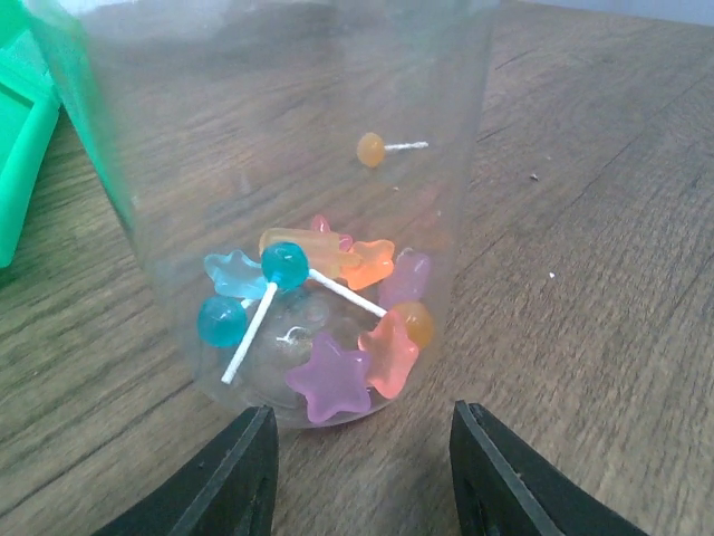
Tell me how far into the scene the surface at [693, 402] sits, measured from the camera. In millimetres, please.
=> 113mm, roughly.
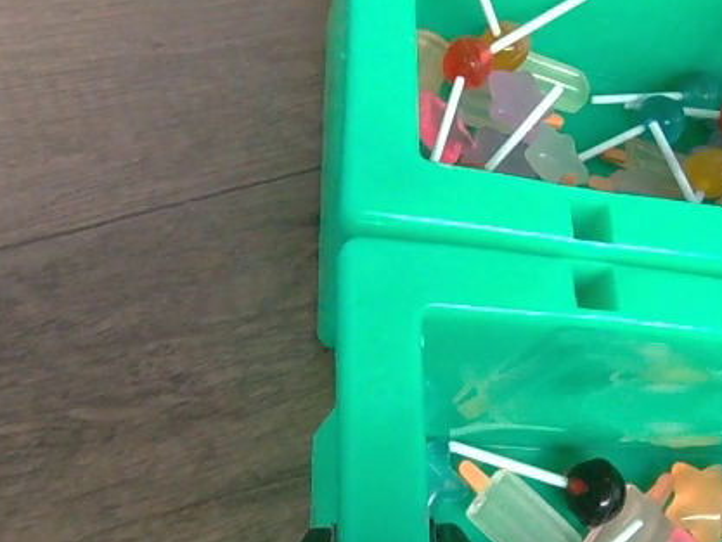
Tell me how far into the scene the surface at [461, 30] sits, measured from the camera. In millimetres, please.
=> 201mm, roughly.
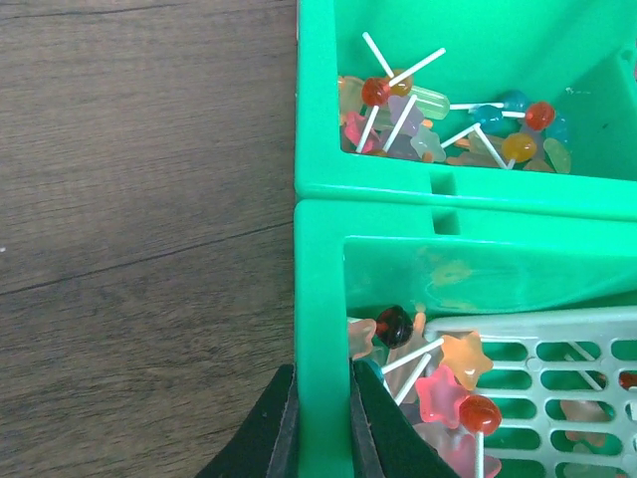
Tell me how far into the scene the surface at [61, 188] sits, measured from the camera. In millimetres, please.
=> 157mm, roughly.
